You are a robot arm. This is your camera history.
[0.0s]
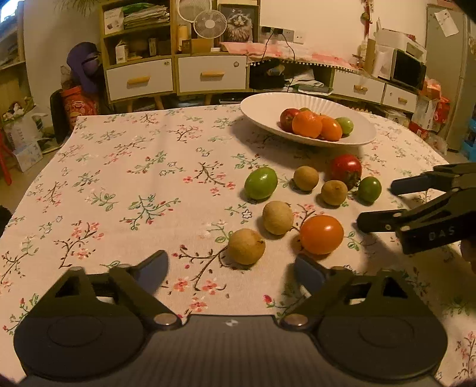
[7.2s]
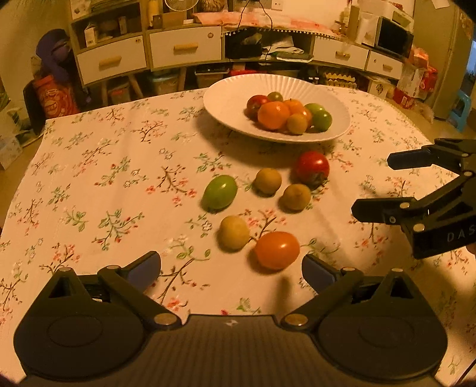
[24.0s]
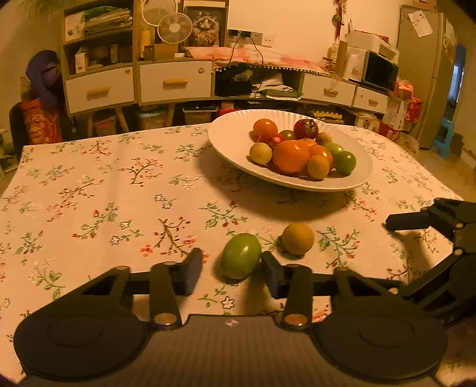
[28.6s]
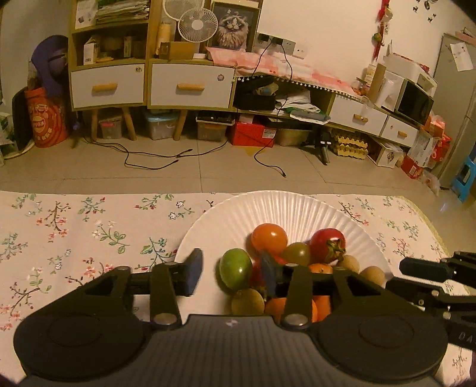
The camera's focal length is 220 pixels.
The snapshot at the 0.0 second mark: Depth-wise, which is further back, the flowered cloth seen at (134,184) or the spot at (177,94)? the spot at (177,94)
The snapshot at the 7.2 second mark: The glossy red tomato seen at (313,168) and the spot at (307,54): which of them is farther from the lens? the spot at (307,54)
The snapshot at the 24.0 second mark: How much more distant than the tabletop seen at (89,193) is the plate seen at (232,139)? 2.5 inches
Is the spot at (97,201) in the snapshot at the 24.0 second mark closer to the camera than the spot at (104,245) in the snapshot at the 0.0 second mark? no
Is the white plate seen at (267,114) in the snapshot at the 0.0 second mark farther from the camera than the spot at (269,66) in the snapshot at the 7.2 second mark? no
